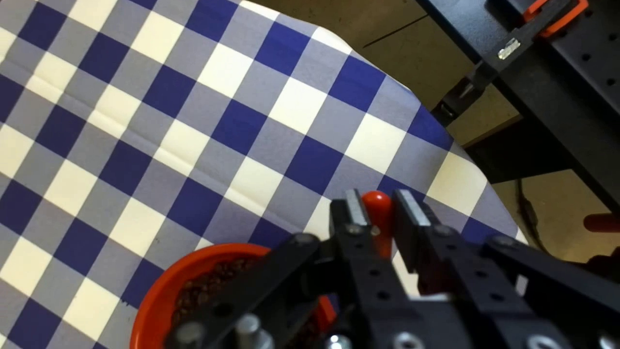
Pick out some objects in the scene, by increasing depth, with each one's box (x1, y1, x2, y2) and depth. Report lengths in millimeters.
- red bowl: [130, 243, 335, 349]; 281 mm
- checkered tablecloth: [0, 0, 518, 349]; 355 mm

